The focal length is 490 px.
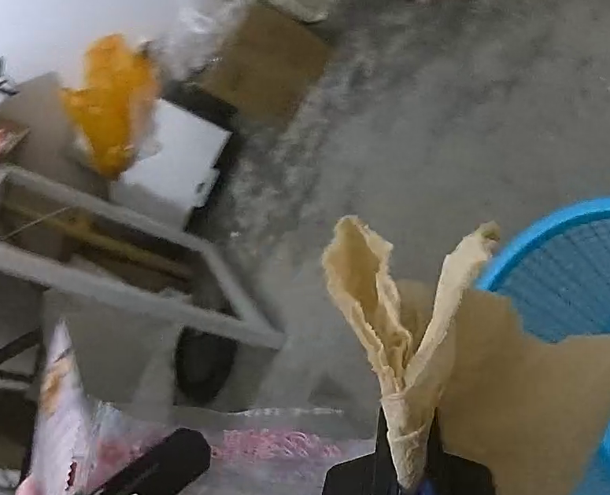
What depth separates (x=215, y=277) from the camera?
1375 millimetres

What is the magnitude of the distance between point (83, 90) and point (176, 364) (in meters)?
1.072

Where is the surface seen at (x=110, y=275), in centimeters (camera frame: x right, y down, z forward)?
(-60.1, 6.9, 140.9)

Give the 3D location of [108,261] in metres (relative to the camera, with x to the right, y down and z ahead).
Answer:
(-0.629, 0.027, 1.456)

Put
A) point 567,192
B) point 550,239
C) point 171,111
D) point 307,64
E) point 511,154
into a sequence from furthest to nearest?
point 171,111 → point 307,64 → point 511,154 → point 567,192 → point 550,239

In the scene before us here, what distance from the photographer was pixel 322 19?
151.9cm

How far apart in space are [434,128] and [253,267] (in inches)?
22.96

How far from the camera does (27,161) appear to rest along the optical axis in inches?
68.89

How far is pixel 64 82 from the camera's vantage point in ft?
5.825

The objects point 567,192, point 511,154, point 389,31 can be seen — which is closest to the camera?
point 567,192

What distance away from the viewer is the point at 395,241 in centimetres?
83.1

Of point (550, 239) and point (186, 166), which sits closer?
point (550, 239)

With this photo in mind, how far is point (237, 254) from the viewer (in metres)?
1.335

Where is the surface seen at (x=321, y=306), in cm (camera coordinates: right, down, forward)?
(3.2, 11.4, 93.6)

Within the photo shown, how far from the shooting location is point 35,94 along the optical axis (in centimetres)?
173.3

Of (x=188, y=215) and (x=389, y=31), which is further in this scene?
(x=188, y=215)

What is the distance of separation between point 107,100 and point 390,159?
1182 mm

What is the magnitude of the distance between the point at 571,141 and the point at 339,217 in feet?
1.637

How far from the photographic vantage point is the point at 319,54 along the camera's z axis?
53.00 inches

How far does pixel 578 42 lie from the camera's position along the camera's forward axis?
65.8 centimetres

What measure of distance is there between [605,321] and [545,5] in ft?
2.111

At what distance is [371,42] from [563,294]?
3.227 ft

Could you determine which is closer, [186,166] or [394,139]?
[394,139]
